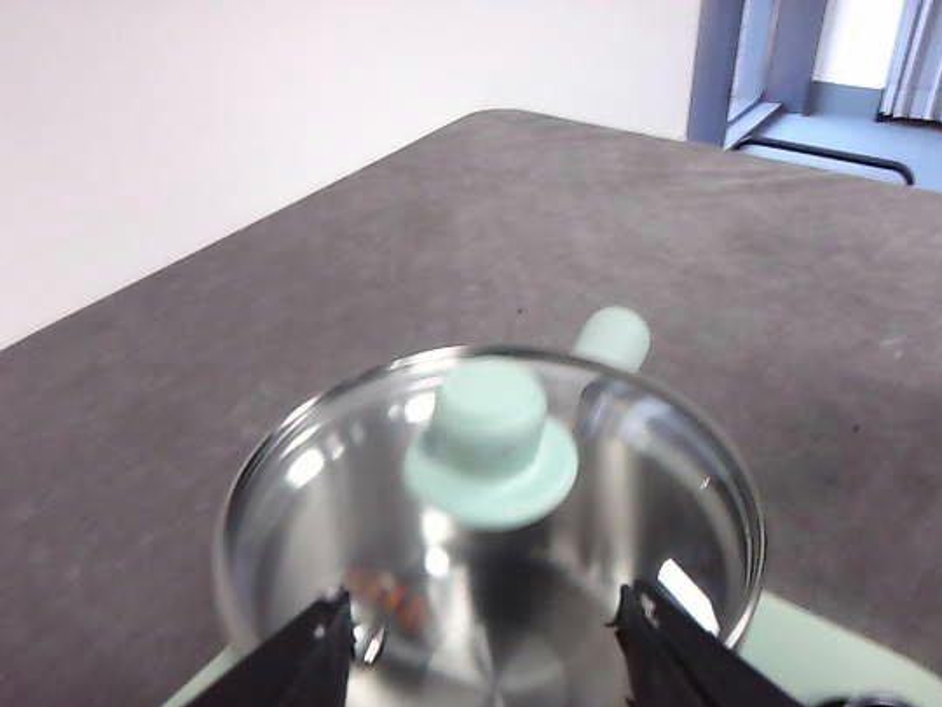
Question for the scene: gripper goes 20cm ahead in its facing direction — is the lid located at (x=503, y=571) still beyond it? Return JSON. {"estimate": false}
